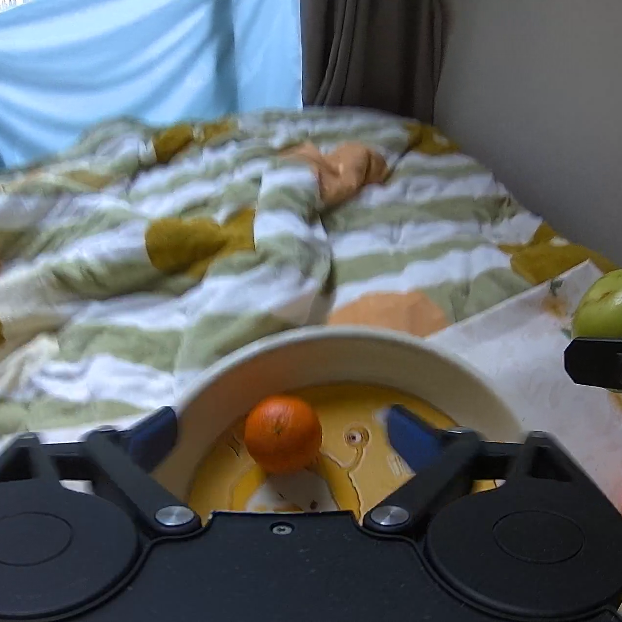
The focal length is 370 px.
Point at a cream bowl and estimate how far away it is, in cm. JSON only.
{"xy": [330, 351], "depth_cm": 18.3}
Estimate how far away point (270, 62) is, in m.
1.000
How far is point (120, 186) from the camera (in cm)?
68.4
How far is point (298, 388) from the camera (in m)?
0.188
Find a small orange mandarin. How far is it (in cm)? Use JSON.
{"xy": [282, 432], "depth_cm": 15.1}
